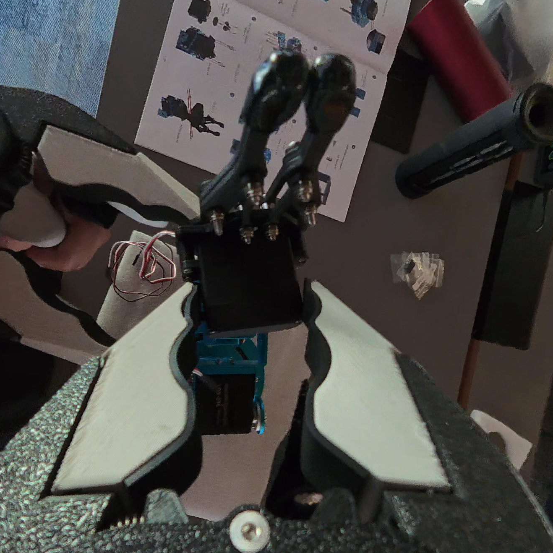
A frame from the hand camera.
Depth ordering question: the spot at pixel 101,2 in front of the illustrated instruction sheet seen at 287,22 relative to the camera? Write 1 for yes and 0 for no.
0

Depth to the spot at pixel 317,416, please.
7.2 cm.

Give the range difference of the red tube seen at 457,57 relative to the black tube seen at 478,148.
10.5 cm.

Of the small parts bag seen at 418,270 and the spot at pixel 27,200, which is a longer way from the camera?
The small parts bag seen at 418,270.

Is the spot at pixel 89,269 further back in the scene than the spot at pixel 429,277? Write 1 for yes and 0 for no.
0

